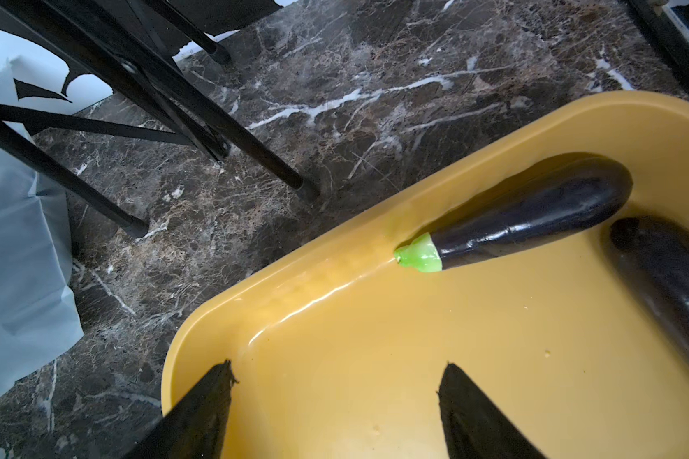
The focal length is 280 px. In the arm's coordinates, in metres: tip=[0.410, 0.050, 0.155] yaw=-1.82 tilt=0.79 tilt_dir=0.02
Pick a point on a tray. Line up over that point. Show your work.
Tray: pixel (368, 371)
Going straight down, the gripper lands at: (377, 338)
Gap right in the image ≈ -0.009 m
Gap up in the image ≈ -0.023 m
Image right, in the arm's axes = (cos(yaw), sin(yaw)) = (cos(-1.82), sin(-1.82)) = (-0.247, -0.969)
Image up, in the arm's axes = (-sin(yaw), cos(yaw)) = (0.969, -0.247)
Move = gap right × image right + gap up × image up = -0.009 × (-0.247, -0.969) + (-0.023) × (0.969, -0.247) = (-0.020, 0.014) m
New position = tip + move = (0.410, 0.050) + (-0.020, 0.014) = (0.390, 0.064) m
Distance to move = √((-0.020)² + 0.014²) = 0.024 m
Lined up before the move (within 0.02 m)? 0.024 ≥ 0.02, so no
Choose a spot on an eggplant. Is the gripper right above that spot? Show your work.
Eggplant: pixel (539, 217)
Going straight down, the gripper lands at: (377, 338)
Gap right in the image ≈ 0.113 m
Gap up in the image ≈ 0.076 m
Image right, in the arm's axes = (cos(yaw), sin(yaw)) = (cos(-1.82), sin(-1.82)) = (-0.247, -0.969)
Image up, in the arm's axes = (-sin(yaw), cos(yaw)) = (0.969, -0.247)
Move = gap right × image right + gap up × image up = 0.113 × (-0.247, -0.969) + 0.076 × (0.969, -0.247) = (0.046, -0.128) m
New position = tip + move = (0.410, 0.050) + (0.046, -0.128) = (0.456, -0.078) m
Distance to move = √(0.046² + (-0.128)²) = 0.136 m
Lined up (within 0.02 m)? 0.136 ≥ 0.02, so no
